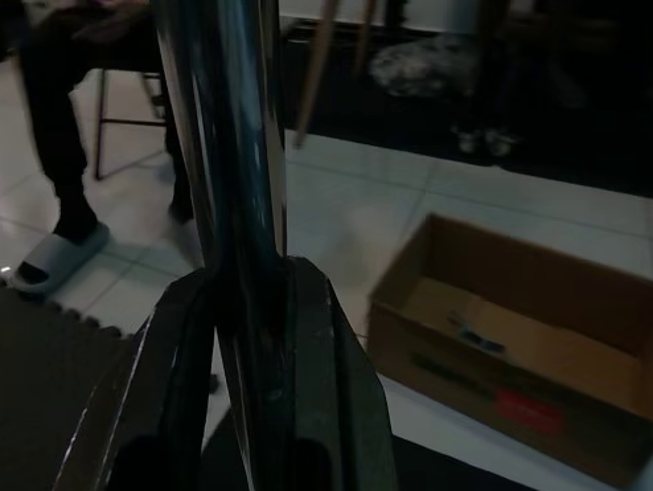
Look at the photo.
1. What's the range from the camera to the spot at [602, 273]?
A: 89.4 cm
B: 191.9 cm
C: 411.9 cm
A
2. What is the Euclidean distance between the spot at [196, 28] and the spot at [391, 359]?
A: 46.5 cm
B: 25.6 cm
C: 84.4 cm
C
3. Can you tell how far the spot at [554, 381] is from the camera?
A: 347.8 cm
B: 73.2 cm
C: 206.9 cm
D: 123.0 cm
B
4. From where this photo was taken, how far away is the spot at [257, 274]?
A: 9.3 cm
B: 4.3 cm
A
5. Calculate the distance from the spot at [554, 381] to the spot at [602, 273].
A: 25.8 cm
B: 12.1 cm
A
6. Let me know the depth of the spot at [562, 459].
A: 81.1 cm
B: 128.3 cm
A
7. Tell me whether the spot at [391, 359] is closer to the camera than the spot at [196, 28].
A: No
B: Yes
A
